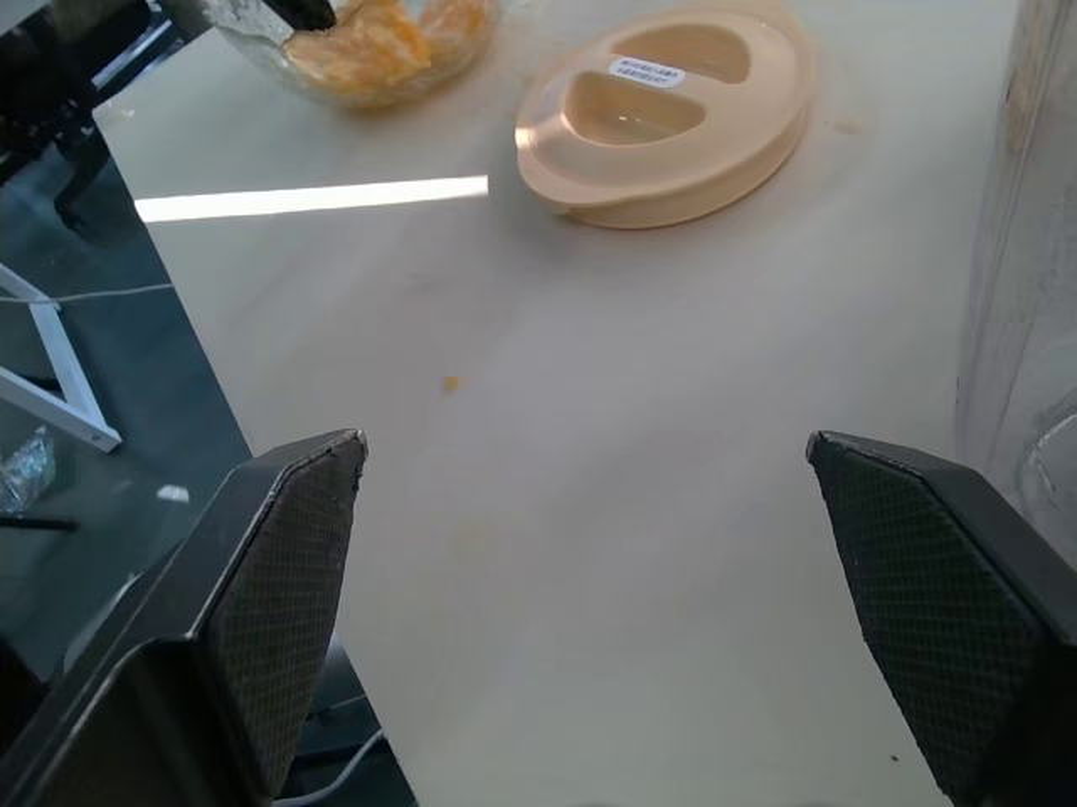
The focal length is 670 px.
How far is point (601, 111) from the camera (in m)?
0.300
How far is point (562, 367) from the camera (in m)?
0.246
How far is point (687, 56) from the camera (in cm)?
30.7
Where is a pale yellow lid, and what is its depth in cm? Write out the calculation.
Location: (670, 116)
Edge pixels: (521, 167), (812, 70)
Apparent span = sqrt((812 - 521)^2 + (167 - 70)^2) = 307 px
Physical span ≈ 12.5 cm
Distance from the camera = focal length * physical span / apparent span = 670 * 12.5 / 307 = 27.3 cm
